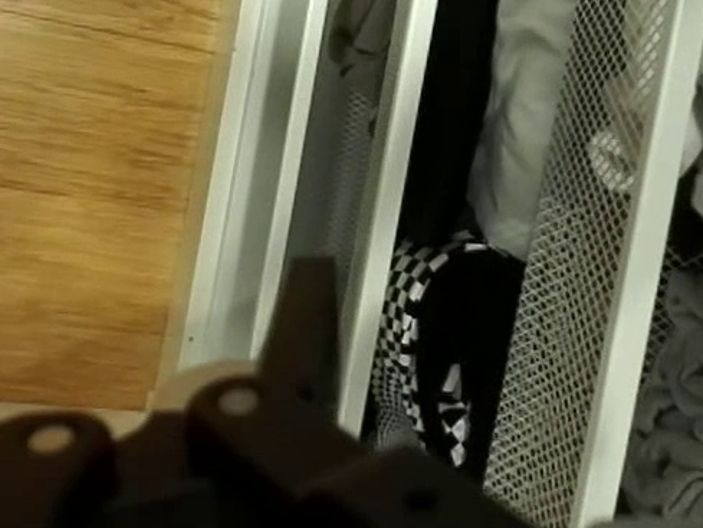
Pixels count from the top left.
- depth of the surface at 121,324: 92cm
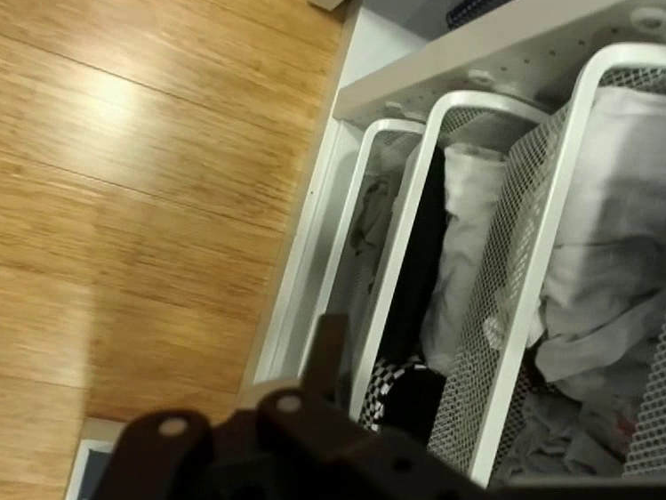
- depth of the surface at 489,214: 52cm
